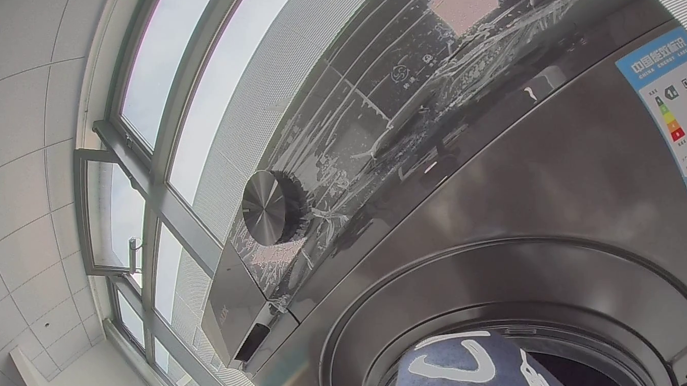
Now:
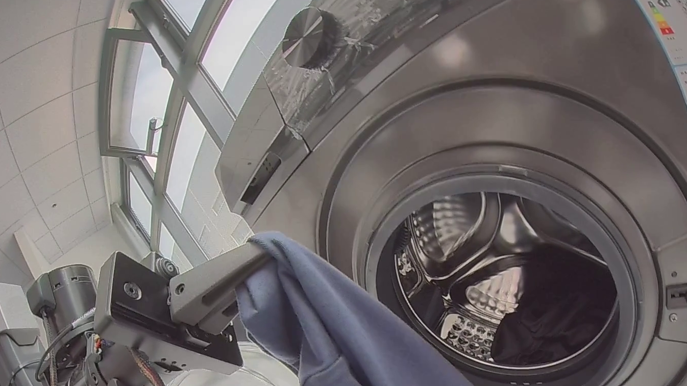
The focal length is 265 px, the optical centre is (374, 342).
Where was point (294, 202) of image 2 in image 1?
[291, 364]
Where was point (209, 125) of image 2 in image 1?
[185, 242]
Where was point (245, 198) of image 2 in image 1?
[240, 356]
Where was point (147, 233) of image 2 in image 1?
[141, 346]
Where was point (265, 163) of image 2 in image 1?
[253, 331]
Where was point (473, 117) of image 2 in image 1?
[466, 282]
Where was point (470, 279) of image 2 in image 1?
hidden
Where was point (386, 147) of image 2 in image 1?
[378, 317]
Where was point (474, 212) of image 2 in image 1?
hidden
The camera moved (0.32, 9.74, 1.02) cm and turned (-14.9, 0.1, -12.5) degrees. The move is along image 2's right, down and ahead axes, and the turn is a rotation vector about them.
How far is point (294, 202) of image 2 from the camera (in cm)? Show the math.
In image 1: (291, 364)
Lens distortion: too large to triangulate
Depth ≈ 30.2 cm
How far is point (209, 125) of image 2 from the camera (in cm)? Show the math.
In image 1: (185, 242)
Lens distortion: too large to triangulate
Depth ≈ 98.1 cm
